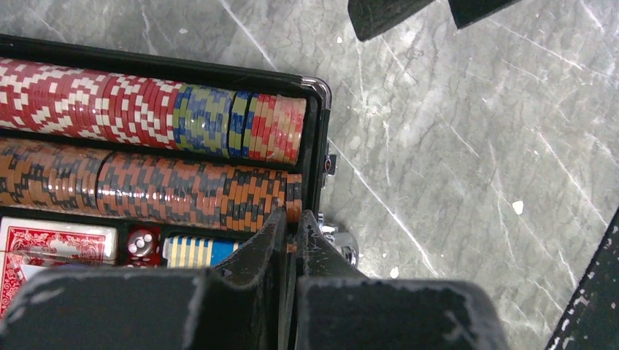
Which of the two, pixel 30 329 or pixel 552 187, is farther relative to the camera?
pixel 552 187

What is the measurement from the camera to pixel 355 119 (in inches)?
8.84

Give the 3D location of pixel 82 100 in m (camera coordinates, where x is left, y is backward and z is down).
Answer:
(0.119, -0.164, -0.040)

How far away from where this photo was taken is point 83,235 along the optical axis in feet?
0.610

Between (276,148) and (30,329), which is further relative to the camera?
(276,148)

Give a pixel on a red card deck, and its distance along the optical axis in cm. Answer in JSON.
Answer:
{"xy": [55, 244], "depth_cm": 18.5}

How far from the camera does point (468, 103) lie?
23.1 cm

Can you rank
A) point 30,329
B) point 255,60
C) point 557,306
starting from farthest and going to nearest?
point 557,306 > point 255,60 > point 30,329

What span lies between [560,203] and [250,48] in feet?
0.848

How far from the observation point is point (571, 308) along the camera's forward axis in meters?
0.240

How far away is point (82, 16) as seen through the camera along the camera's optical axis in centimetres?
20.9

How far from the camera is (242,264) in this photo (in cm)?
8.1

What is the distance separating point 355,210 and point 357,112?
0.229 ft

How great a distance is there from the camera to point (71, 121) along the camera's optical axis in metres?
0.167

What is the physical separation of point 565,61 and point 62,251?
1.212 ft

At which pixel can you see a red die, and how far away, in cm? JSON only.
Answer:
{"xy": [142, 244], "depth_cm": 18.7}

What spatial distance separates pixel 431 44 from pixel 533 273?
0.189 m

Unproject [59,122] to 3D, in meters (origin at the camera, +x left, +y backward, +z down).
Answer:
(0.135, -0.168, -0.029)

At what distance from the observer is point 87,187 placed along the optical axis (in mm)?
166
